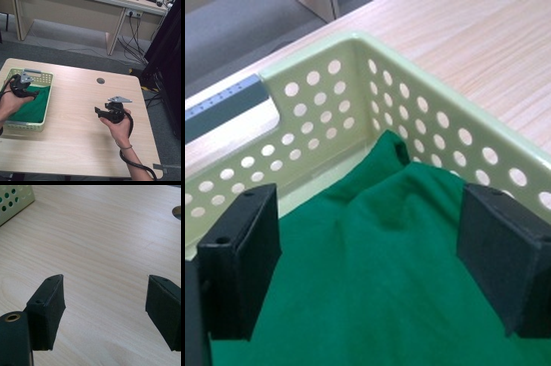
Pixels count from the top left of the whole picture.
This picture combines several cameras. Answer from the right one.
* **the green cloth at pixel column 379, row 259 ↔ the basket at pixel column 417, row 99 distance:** 8.6 cm
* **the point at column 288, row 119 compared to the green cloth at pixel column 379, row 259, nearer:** the green cloth at pixel column 379, row 259
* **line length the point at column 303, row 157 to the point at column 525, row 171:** 14.5 cm
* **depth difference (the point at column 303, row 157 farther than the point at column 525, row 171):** 9.5 cm
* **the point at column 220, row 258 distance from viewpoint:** 6.7 cm
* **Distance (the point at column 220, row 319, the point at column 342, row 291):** 10.9 cm
